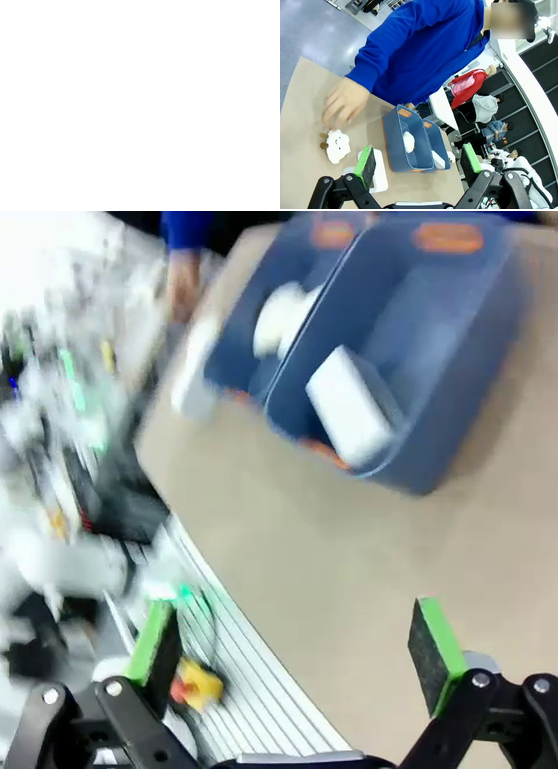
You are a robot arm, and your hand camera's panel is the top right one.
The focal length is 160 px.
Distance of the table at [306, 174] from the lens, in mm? Its depth is about 301 millimetres.
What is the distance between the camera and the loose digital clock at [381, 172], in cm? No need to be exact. Looks like 44 centimetres.
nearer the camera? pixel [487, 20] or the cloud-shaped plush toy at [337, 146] Closer: the cloud-shaped plush toy at [337, 146]
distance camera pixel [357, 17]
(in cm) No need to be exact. Its depth is about 241 centimetres.
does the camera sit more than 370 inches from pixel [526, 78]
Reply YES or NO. NO
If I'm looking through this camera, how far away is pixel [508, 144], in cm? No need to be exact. The camera is 401 centimetres from pixel [508, 144].
